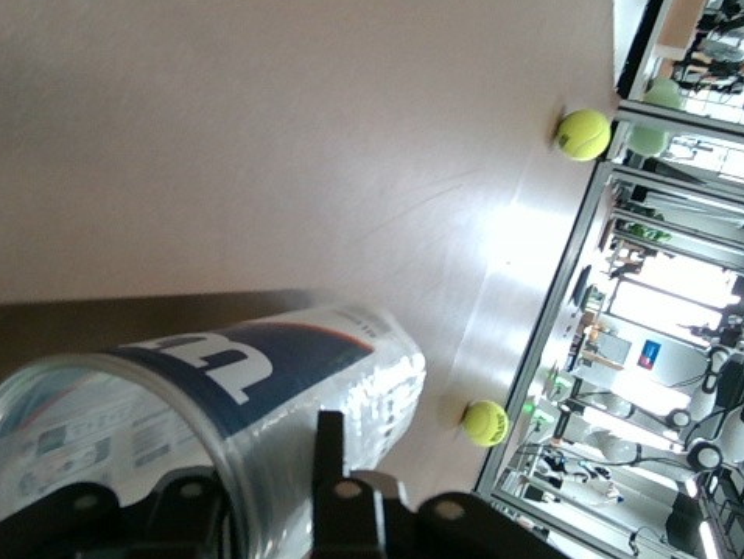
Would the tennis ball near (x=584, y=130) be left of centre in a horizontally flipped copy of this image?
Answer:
yes
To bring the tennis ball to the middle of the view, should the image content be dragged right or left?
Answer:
left
